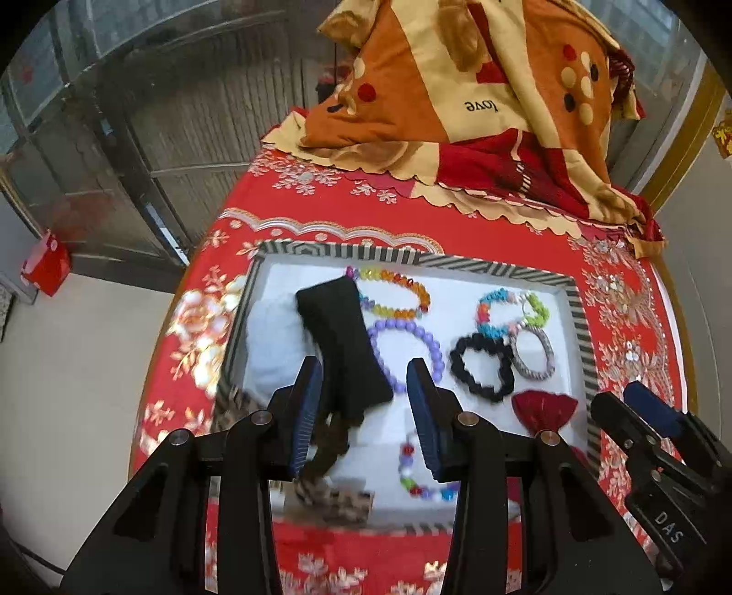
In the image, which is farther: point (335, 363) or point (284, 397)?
point (335, 363)

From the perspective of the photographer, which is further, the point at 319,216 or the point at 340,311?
the point at 319,216

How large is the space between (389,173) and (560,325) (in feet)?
0.946

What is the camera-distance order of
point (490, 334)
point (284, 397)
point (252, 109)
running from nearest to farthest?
point (284, 397) → point (490, 334) → point (252, 109)

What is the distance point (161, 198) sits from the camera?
2.731ft

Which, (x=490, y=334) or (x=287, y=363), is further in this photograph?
(x=490, y=334)

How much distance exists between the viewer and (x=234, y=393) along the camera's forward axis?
0.164m

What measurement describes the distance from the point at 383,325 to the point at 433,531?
0.176m

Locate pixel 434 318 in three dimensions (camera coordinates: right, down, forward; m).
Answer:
(0.067, 0.018, 0.256)

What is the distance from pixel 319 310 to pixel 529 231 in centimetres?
30.1

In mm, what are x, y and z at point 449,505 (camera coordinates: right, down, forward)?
(71, 168, 177)

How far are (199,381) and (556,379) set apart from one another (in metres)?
0.345

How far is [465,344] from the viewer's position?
23.6 centimetres

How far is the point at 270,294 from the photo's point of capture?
0.261 meters

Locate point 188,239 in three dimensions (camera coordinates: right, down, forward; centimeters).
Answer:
(-77.3, -26.8, 106.7)

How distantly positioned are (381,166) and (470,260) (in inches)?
7.51

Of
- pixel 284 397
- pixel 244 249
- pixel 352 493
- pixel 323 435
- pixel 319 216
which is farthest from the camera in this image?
pixel 319 216

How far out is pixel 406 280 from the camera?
0.267 m

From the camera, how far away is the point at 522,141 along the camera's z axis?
1.147 ft

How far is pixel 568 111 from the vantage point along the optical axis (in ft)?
1.015

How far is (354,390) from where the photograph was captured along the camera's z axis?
7.45 inches

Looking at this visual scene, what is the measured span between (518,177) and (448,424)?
1.284ft

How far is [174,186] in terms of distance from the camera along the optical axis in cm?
79.0
